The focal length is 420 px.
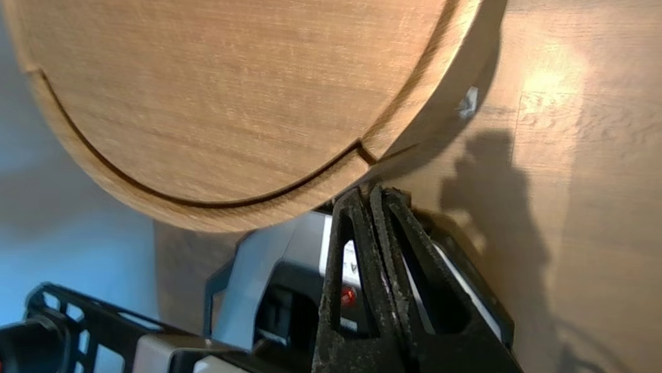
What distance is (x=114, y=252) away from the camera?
0.999m

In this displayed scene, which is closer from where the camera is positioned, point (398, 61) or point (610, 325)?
point (398, 61)

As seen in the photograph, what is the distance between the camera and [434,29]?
23.1cm

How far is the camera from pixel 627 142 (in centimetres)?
66.7

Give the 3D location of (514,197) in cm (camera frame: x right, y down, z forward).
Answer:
(33.2, 2.0, 76.3)

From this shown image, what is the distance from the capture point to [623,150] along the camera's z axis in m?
0.671

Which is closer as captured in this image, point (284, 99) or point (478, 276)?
point (284, 99)

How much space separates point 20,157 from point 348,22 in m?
0.809

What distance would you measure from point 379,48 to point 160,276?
1052 millimetres

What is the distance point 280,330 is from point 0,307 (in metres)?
0.563

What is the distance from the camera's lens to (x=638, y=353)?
2.421 feet

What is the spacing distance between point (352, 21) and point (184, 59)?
5.82 inches

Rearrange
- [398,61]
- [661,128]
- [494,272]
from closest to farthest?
[398,61], [661,128], [494,272]

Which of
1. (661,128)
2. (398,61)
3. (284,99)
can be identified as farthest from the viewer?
(661,128)

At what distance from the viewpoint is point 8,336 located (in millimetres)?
482

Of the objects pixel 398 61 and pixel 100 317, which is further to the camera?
pixel 100 317

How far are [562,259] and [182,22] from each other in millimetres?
760

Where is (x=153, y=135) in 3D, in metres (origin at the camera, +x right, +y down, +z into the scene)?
(-0.152, -0.043, 0.345)

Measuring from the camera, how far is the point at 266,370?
0.502 meters

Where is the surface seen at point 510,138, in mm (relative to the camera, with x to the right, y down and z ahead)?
(319, -85, 752)

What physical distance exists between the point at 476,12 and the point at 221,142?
20.3cm

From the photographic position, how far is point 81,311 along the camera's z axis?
0.547 meters

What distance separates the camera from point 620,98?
2.173 ft
